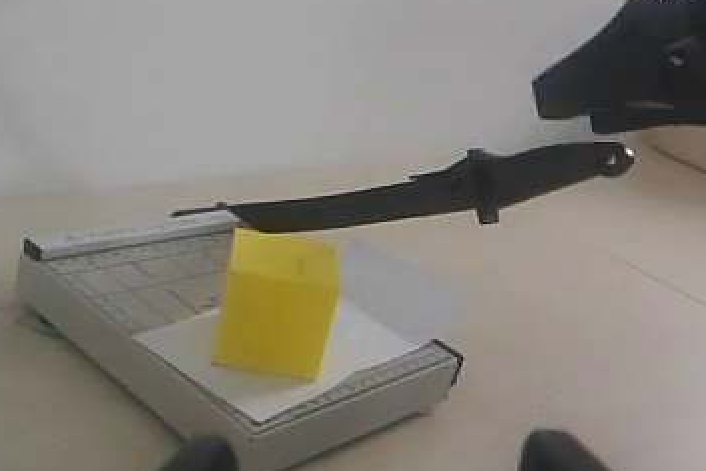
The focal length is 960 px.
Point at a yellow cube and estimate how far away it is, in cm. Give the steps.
Position in the image: (282, 278)
Endpoints: (268, 371), (291, 236)
Span in the image = √((291 - 268)² + (371 - 236)²) = 137 px
Physical span ≈ 8.1 cm
Depth = focal length · physical span / span in the image = 960 · 8.1 / 137 = 56.8 cm
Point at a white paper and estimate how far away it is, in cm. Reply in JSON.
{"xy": [361, 344], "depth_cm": 59.9}
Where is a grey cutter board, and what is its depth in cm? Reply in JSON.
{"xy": [110, 284], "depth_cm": 59.0}
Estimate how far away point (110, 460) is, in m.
0.503
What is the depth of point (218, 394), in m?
0.511
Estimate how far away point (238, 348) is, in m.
0.534
